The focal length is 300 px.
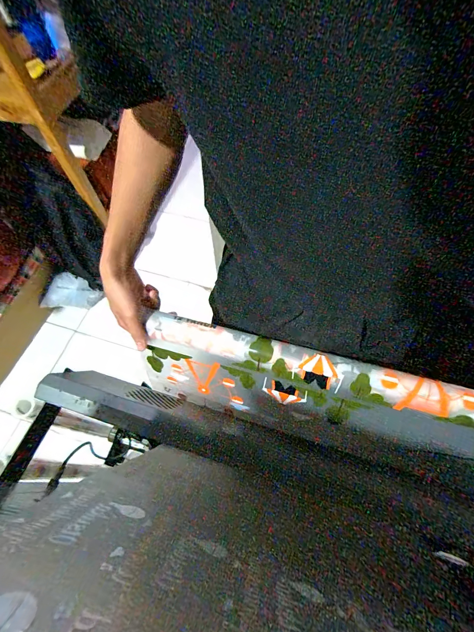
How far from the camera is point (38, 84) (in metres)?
0.896

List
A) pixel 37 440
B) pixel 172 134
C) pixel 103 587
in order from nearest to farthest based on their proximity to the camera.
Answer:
pixel 103 587 < pixel 172 134 < pixel 37 440

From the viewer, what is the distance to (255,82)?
39.3cm

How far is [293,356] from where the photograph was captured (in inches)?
17.46

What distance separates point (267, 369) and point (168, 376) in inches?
7.81

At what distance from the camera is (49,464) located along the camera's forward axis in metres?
0.708

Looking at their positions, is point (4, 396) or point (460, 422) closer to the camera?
point (460, 422)

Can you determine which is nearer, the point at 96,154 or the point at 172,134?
the point at 172,134

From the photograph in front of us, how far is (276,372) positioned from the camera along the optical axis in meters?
0.456

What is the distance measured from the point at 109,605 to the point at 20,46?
1.245 meters

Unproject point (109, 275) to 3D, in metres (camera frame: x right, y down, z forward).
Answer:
(-0.192, -0.061, 0.452)

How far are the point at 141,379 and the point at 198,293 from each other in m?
0.528

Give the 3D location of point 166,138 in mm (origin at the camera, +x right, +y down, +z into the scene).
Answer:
(-94, -236, 400)

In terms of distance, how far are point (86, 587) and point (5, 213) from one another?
1.241 m

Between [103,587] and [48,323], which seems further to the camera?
[48,323]

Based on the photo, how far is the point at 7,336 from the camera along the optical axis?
1.226 meters

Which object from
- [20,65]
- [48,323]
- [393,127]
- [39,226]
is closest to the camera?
[393,127]

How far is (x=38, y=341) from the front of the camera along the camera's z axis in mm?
1279

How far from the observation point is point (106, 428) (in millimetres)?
871

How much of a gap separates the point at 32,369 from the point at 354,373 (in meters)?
1.338

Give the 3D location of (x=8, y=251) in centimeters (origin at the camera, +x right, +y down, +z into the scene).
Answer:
(-84.5, -23.8, 110.9)

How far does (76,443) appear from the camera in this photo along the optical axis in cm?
114.9

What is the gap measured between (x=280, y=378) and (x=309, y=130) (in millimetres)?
355
